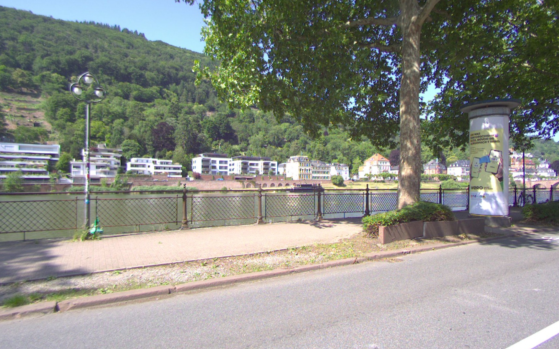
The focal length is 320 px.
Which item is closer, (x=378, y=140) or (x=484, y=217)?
(x=484, y=217)

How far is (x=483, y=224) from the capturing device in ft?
36.0

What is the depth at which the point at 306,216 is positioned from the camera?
38.9 feet

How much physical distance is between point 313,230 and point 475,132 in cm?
740

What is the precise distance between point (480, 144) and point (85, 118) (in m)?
12.5

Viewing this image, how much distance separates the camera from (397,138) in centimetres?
969

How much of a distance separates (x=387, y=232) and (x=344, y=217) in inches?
153

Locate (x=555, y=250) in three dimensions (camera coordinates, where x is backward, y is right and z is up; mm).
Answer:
(-7162, 6105, -1622)

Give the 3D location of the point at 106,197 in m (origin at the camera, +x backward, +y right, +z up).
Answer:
(-8.34, -4.57, -0.58)

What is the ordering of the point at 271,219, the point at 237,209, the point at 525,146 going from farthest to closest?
the point at 525,146 → the point at 271,219 → the point at 237,209

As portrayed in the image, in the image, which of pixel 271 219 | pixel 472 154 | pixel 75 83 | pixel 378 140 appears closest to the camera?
pixel 75 83

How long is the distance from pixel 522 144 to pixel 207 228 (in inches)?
788

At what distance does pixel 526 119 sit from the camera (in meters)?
22.4

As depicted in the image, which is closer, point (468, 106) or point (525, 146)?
point (468, 106)

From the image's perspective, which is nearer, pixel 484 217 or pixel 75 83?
pixel 75 83

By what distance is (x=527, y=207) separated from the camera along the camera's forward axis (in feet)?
41.1

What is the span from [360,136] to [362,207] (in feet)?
23.1

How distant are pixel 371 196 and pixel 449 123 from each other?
32.9 feet

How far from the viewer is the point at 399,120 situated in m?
9.66

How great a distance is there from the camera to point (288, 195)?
11.2 m

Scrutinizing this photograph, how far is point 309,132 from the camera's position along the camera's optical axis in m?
11.2

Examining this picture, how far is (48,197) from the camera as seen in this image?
764 centimetres

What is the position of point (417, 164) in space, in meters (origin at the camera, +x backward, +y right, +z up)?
(-9.64, 4.13, 0.28)
